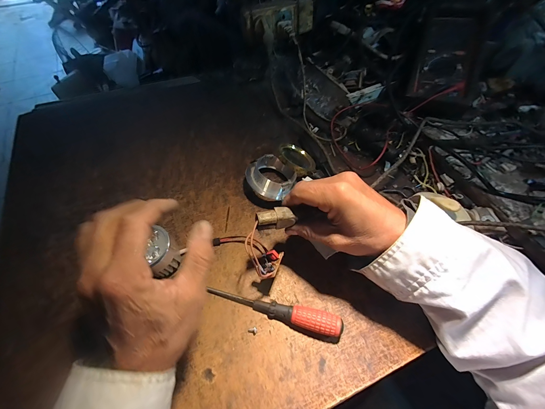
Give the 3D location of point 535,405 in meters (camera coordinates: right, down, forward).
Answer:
(0.251, 0.192, 0.241)

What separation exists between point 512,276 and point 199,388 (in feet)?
1.05

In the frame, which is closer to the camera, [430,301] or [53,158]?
[430,301]

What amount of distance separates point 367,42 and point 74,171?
1.918 ft

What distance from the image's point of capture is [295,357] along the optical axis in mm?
277

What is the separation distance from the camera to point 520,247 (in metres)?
0.36

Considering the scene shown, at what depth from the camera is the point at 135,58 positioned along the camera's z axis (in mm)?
1687

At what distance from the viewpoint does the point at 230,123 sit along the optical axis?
479 millimetres

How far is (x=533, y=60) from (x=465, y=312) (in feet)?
2.00

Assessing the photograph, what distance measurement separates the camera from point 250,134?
0.47m

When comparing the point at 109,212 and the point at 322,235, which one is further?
the point at 322,235

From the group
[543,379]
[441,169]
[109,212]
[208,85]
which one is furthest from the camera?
[208,85]

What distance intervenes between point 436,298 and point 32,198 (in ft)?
1.70

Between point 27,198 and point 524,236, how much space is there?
27.44 inches

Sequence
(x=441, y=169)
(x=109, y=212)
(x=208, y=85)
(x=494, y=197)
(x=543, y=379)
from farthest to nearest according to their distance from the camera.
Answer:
(x=208, y=85) > (x=441, y=169) > (x=494, y=197) > (x=543, y=379) > (x=109, y=212)

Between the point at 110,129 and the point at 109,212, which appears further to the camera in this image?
the point at 110,129

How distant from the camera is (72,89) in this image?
1159mm

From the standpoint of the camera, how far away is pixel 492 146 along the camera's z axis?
0.43 m

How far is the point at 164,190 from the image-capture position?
1.268 ft

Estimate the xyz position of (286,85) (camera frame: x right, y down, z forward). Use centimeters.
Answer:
(3.0, -25.4, 54.3)

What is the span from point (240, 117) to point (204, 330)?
0.37 m

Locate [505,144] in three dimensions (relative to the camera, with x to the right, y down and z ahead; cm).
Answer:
(39.8, -10.2, 43.3)

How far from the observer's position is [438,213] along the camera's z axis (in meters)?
0.26
